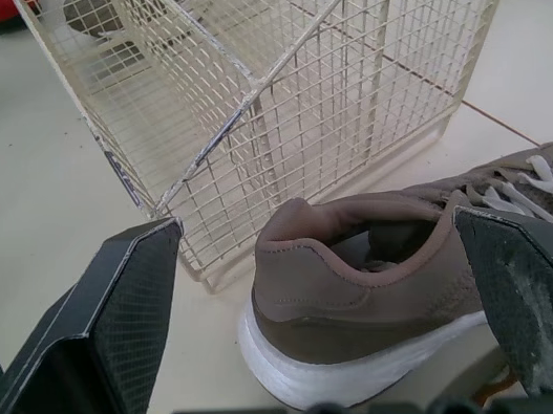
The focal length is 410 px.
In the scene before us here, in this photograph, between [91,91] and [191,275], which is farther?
[91,91]

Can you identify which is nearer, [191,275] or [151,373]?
[151,373]

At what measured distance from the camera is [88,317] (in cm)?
6.2

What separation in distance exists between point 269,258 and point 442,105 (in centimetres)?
22.6

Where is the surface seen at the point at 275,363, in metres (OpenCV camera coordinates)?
(0.000, 0.072, 0.189)

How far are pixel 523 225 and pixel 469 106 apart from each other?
0.932 feet

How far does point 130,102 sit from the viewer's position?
0.379 metres

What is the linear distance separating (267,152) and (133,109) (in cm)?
24.0

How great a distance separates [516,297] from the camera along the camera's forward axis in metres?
0.076

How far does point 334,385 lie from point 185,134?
24.3 cm

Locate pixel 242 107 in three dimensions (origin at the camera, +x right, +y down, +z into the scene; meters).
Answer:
(-0.012, -0.036, 0.150)

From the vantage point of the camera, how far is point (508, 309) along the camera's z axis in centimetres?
8.0

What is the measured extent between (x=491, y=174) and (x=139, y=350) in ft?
0.657

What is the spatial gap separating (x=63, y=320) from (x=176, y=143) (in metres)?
0.297

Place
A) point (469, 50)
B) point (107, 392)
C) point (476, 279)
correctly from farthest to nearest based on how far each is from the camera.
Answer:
1. point (469, 50)
2. point (476, 279)
3. point (107, 392)

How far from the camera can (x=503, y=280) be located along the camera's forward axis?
0.268ft

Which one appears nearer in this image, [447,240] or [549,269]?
[549,269]

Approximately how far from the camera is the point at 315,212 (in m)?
0.179

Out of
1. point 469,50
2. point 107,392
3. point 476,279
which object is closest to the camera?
point 107,392

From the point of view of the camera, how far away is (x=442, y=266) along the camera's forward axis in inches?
5.96

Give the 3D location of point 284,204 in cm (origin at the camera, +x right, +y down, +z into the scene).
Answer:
(0.4, -0.1, 17.3)

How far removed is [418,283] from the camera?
15.0cm

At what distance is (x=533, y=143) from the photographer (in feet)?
0.983
